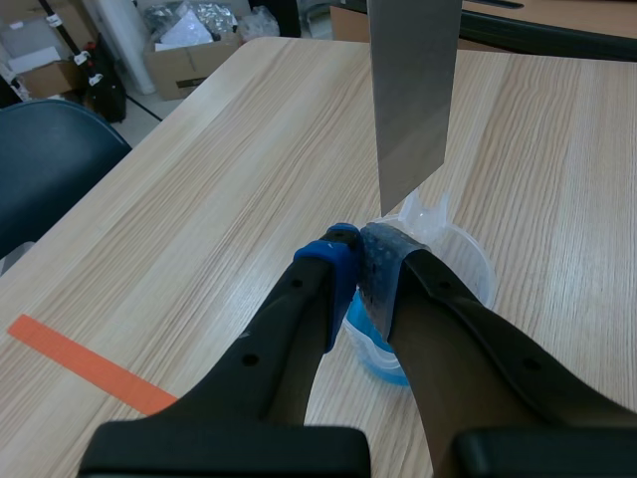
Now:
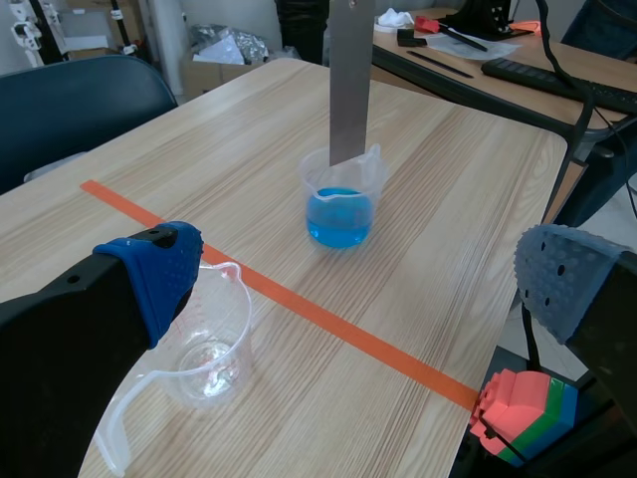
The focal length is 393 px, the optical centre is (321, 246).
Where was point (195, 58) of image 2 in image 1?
[157, 47]
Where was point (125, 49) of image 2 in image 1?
[76, 58]
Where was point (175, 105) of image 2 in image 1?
[127, 147]
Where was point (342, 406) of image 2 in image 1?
out of view
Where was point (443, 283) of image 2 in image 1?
hidden
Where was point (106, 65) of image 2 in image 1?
[12, 120]
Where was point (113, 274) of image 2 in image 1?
on the gripper
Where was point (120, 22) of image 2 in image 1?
[61, 28]
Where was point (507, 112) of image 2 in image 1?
[590, 47]
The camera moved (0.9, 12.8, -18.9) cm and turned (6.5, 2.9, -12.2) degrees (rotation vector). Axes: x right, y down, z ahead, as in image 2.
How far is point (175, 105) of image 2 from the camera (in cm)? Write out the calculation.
Match in image 1: (127, 147)
Lens distortion: small
Corrected for the turn = (127, 147) rotated by (-6.5, -2.9, 12.2) degrees = (128, 151)
Disparity in x = 128 - 175 = -47 px
Pixels from centre = 128 - 321 = -193 px
Depth = (focal length · move right - pixels from centre · move ahead) / disparity = (393 · 0.9 - (-193) · (-18.9)) / (-47) = (353.7 - 3647.7) / (-47) = -3294 / (-47) = 70.1 cm
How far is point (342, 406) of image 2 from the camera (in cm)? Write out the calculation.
Match in image 1: out of view, so can't triangulate
Estimated depth ≈ 32.0 cm
